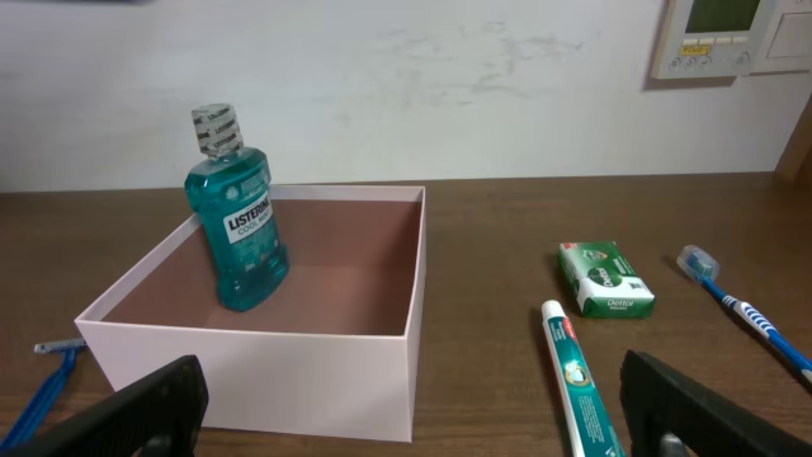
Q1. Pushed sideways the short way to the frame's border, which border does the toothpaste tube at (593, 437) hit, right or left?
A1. Right.

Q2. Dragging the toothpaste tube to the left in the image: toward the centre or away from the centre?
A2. Toward the centre.

